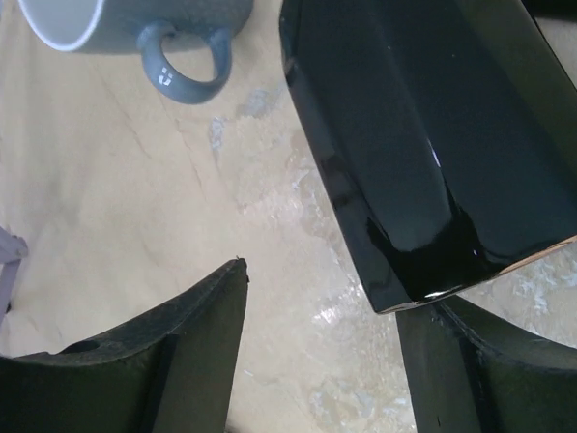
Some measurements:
Question: In terms of distance from the camera, does the point at [288, 235] exceed the point at [192, 88]? (Y/N)
Answer: Y

Question: Note to self: check how much farther the point at [54, 76] is from the camera than the point at [510, 191]. [cm]
Answer: 26.0cm

Question: How far off is the point at [14, 409] from whoever took this picture? [cm]
Answer: 4.6cm

Question: Could you estimate how far the point at [96, 136] is from the camera? [cm]
Answer: 33.6cm

Question: How far back from the lens is the point at [365, 103]? [cm]
Answer: 11.7cm

